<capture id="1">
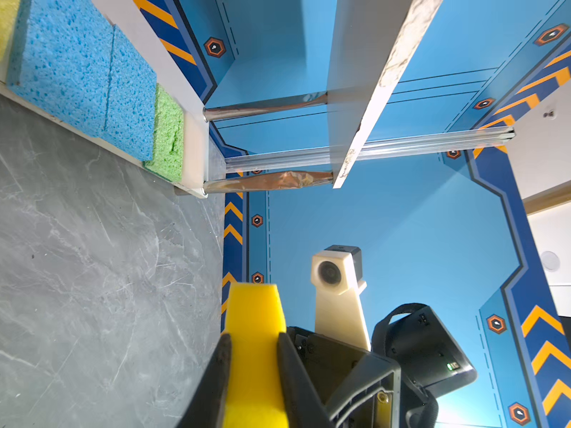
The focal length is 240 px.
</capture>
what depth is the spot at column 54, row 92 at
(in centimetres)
17.0 cm
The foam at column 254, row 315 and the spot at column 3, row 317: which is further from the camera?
the spot at column 3, row 317
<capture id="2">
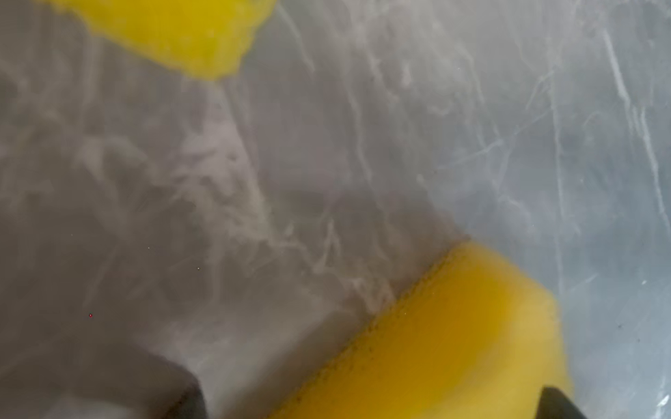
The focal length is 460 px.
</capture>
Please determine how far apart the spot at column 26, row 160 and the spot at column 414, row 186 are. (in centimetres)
7.4 cm
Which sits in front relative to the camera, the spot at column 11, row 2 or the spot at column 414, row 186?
the spot at column 11, row 2
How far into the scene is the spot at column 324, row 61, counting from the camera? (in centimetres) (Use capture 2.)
8.5 cm
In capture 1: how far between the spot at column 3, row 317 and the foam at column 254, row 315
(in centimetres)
26.1 cm
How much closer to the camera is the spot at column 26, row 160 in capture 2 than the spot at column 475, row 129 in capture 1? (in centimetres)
79.2 cm
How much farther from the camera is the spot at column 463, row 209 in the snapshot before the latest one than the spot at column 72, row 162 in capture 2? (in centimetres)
76.6 cm
